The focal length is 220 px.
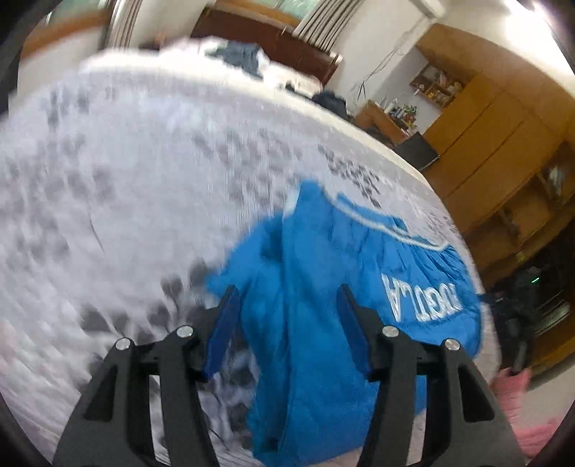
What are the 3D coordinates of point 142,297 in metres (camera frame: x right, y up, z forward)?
(-0.111, -0.046, 0.135)

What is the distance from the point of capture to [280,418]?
115 millimetres

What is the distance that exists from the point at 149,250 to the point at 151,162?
11.4 cm

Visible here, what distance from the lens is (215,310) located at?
90mm

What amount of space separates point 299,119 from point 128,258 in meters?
0.480

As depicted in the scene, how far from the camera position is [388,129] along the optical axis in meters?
2.159

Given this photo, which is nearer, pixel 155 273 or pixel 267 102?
pixel 155 273

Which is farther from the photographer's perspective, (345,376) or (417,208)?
(417,208)

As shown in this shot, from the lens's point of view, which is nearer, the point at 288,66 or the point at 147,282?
the point at 147,282

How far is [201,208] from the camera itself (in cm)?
21.0

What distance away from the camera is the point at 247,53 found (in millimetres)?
1560

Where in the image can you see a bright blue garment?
(323, 272)

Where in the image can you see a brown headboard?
(262, 32)

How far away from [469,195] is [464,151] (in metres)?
0.405

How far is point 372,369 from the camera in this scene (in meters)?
0.063

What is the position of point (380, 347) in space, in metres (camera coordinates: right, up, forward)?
(0.035, -0.042, 0.071)

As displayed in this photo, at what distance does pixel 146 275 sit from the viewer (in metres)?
0.146

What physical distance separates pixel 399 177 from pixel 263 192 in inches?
21.31

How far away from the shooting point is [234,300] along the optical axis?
0.356 ft
